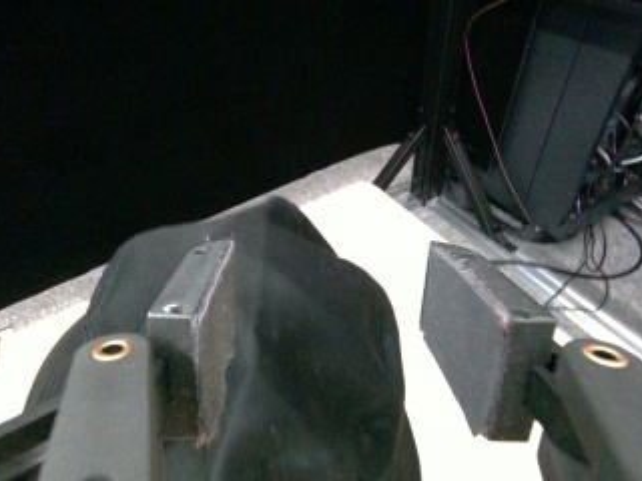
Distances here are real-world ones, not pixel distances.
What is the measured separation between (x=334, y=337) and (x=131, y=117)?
1009 millimetres

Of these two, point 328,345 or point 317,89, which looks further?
point 317,89

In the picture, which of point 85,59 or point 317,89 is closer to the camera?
point 85,59

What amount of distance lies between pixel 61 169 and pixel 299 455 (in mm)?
1044

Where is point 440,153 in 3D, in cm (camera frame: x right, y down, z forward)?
(39.4, -29.1, 148.9)

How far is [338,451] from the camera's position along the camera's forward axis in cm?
17.3

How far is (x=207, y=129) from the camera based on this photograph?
1.156m

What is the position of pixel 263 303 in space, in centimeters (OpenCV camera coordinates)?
(-2.2, 2.5, 16.8)

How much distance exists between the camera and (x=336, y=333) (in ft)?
0.604

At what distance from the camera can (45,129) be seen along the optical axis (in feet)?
2.989

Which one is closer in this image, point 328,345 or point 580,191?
point 328,345

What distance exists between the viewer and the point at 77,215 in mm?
1066

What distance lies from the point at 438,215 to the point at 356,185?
1004 mm

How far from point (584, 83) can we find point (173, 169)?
1.074 m

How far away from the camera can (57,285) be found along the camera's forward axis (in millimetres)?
1140

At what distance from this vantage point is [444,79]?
132.0cm

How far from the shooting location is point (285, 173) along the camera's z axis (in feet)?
4.611

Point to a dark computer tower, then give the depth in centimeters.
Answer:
(564, 111), 120.2 centimeters

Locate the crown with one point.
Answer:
[293,399]
